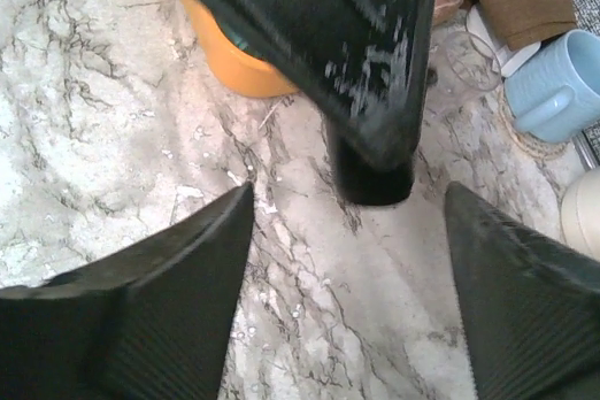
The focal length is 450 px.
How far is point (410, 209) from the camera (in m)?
0.40
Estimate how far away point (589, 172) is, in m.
0.49
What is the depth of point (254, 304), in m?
0.31
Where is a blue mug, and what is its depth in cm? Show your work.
Location: (575, 82)
Edges: (539, 51), (587, 125)
Size in pixels = √((587 - 539)² + (125 - 51)²) = 88 px
Actual size ≈ 9.1 cm
Depth = focal length · actual size / size in pixels = 450 · 9.1 / 88 = 46.5 cm
